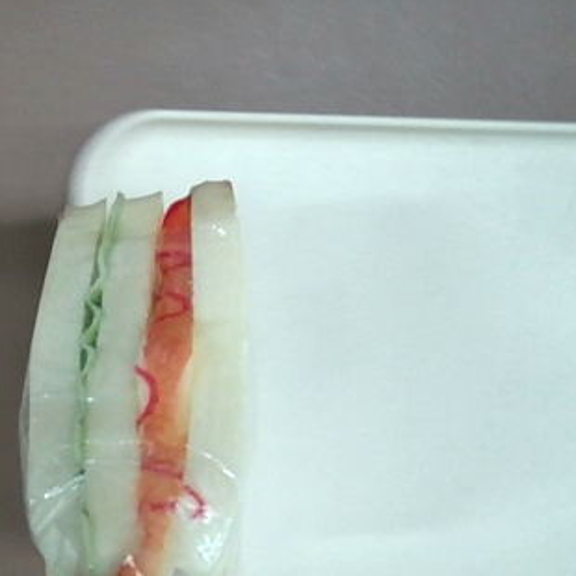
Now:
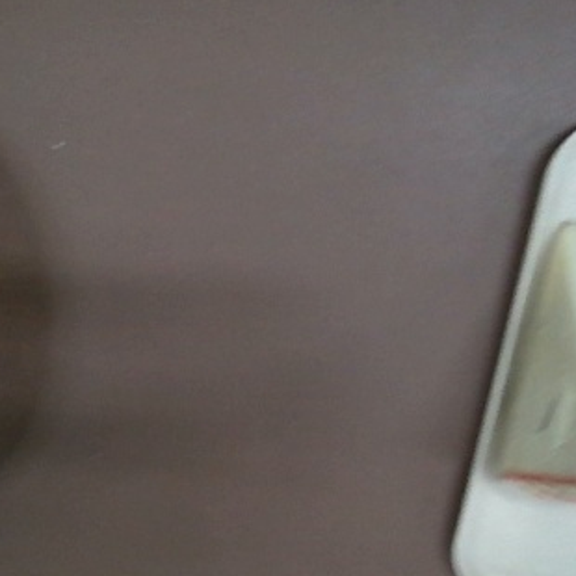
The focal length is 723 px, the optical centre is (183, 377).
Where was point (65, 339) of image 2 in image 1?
out of view
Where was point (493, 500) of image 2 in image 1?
hidden
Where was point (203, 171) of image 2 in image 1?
out of view
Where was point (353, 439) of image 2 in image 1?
out of view
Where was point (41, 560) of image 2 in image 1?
out of view
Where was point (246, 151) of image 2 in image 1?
out of view
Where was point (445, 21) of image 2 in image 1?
out of view
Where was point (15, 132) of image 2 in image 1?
out of view
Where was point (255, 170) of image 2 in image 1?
out of view
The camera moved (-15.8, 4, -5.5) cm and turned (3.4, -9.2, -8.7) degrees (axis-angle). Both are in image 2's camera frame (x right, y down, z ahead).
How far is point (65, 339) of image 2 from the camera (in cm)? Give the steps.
Same point in image 1: out of view, so can't triangulate
Depth by eye ≈ 42.0 cm
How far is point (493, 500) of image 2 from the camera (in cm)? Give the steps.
Same point in image 1: hidden, so can't triangulate
Depth by eye ≈ 39.8 cm
